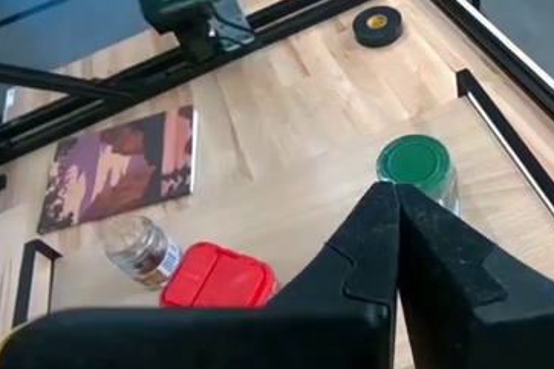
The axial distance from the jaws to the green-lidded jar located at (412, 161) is 0.175 m.
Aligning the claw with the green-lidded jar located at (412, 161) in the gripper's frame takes 0.027 m right and 0.073 m down.
